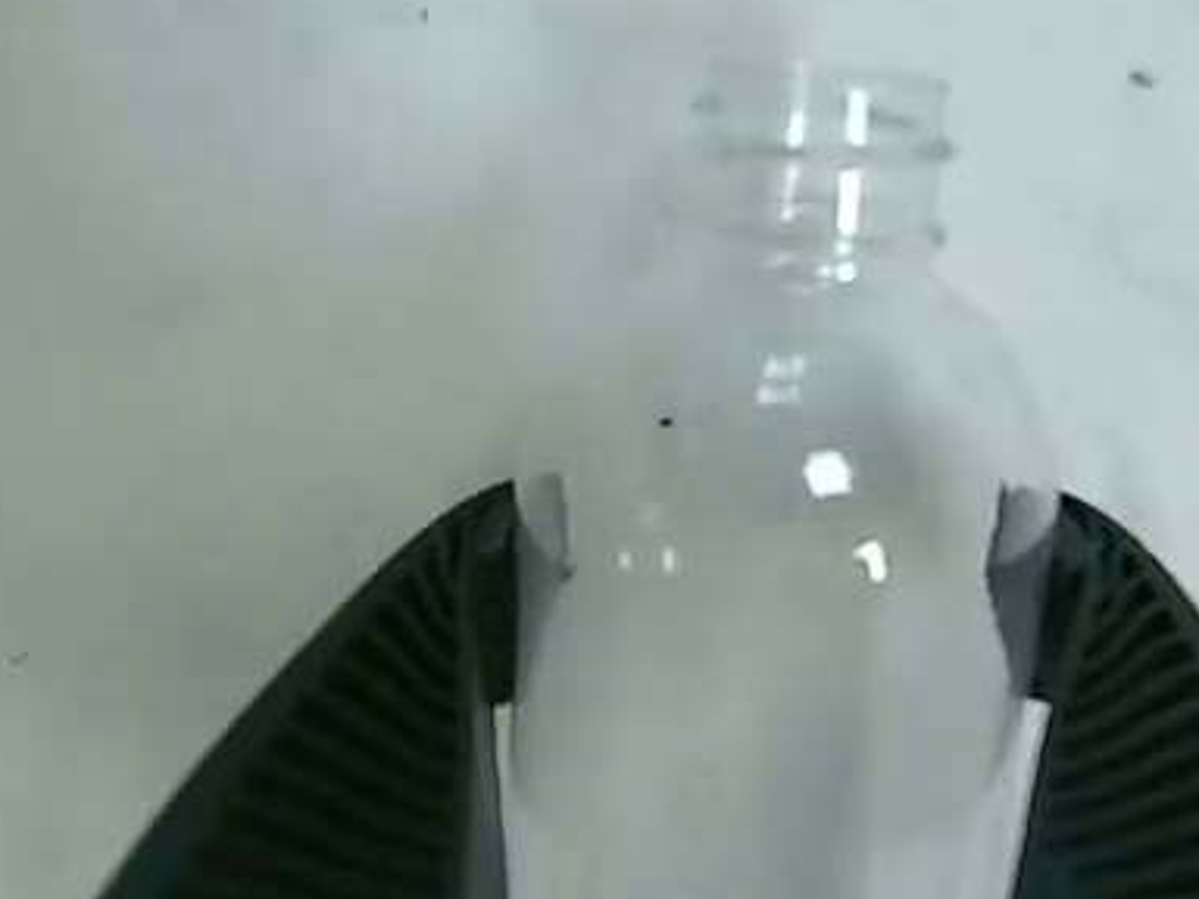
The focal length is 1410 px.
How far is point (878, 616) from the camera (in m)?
0.132
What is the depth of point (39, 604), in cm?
13.9
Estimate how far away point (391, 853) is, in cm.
9.0
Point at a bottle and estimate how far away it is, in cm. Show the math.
Location: (788, 494)
Edges: (523, 589), (1038, 601)
Apparent size = √((1038 − 523)² + (601 − 589)²) = 515 px
True size ≈ 4.5 cm
Distance from the camera = focal length × true size ÷ apparent size = 1410 × 4.5 ÷ 515 = 12.3 cm
